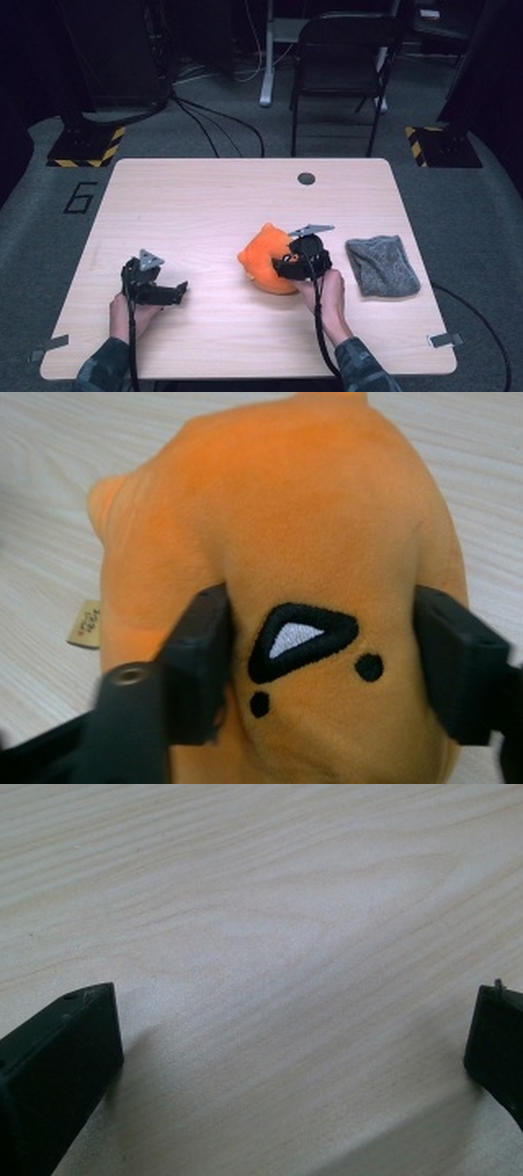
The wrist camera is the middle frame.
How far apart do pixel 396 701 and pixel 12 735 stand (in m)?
0.181

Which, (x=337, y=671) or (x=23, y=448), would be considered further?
(x=23, y=448)

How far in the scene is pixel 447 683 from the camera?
74mm

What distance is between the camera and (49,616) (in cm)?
20.0

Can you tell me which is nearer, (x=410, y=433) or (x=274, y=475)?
(x=274, y=475)

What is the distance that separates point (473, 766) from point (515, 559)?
99 millimetres

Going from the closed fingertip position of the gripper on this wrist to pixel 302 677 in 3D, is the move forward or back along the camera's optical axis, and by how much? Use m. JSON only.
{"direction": "back", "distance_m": 0.027}

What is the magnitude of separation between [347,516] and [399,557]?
0.055ft

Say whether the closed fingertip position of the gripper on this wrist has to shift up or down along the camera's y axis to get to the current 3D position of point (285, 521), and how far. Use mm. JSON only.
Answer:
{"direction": "up", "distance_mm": 22}

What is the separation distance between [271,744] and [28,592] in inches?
7.29

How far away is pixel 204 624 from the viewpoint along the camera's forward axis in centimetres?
7.8

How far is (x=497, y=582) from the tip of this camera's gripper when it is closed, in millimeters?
107

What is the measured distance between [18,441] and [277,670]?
28.4 cm

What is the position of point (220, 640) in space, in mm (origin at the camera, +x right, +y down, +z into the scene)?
(-9, 12, 80)

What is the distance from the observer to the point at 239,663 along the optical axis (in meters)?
0.090

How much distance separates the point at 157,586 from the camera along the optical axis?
0.099 meters

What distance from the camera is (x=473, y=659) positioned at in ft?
0.219

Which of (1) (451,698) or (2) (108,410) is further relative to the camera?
(2) (108,410)

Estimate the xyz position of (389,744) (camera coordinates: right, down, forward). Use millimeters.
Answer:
(30, 36, 80)

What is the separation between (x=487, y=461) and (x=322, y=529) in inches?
6.46

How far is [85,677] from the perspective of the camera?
0.180 meters

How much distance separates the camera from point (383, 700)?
81 millimetres

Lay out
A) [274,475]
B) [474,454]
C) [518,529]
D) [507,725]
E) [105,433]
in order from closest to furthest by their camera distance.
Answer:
1. [507,725]
2. [274,475]
3. [518,529]
4. [474,454]
5. [105,433]

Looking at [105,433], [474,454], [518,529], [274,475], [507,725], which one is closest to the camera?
[507,725]

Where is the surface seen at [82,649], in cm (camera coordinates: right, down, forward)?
(-9.0, 3.1, 18.7)

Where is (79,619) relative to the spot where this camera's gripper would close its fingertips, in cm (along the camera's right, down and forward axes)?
(-11.2, 1.0, 8.2)

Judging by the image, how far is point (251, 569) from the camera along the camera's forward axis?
8.8 cm
